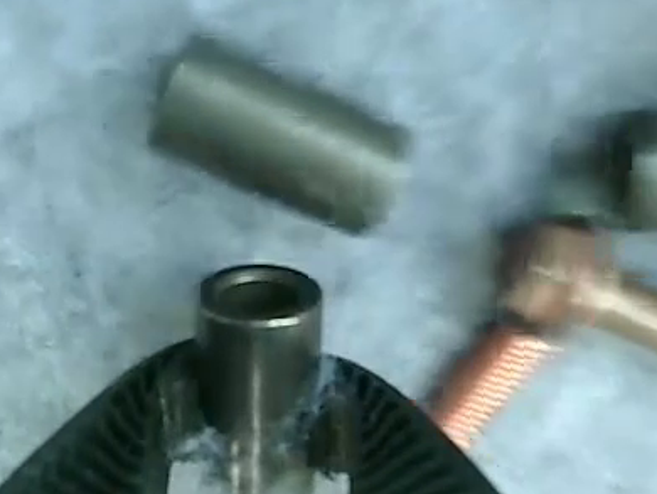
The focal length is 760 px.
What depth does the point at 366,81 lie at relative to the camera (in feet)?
0.374

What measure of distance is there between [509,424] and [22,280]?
89 mm

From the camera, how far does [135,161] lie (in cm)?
11.8

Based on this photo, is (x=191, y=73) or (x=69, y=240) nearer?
(x=191, y=73)

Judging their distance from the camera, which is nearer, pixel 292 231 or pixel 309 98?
pixel 309 98

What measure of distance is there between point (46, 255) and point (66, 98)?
2.7cm

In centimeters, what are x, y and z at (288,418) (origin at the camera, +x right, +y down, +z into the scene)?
(-0.6, 2.5, 10.9)

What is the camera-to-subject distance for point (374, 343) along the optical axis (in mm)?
133

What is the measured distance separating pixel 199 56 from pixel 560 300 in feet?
0.206

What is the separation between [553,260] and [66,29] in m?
0.079

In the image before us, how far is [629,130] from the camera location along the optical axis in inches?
4.53

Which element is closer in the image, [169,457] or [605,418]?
[169,457]

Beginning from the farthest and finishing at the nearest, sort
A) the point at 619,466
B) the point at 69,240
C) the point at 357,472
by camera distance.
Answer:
1. the point at 619,466
2. the point at 69,240
3. the point at 357,472

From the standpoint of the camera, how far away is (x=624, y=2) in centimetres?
11.0

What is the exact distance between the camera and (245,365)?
0.339ft

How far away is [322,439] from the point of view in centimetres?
11.3

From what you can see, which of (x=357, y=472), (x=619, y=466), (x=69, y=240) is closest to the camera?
(x=357, y=472)

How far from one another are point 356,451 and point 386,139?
4.3 centimetres

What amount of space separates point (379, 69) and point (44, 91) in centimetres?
5.1

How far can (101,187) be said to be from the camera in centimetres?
12.0

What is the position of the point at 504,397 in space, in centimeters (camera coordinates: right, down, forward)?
(3.0, 2.6, 13.2)

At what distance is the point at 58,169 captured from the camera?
0.388 ft

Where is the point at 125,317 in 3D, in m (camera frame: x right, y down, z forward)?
(-0.035, 0.012, 0.129)
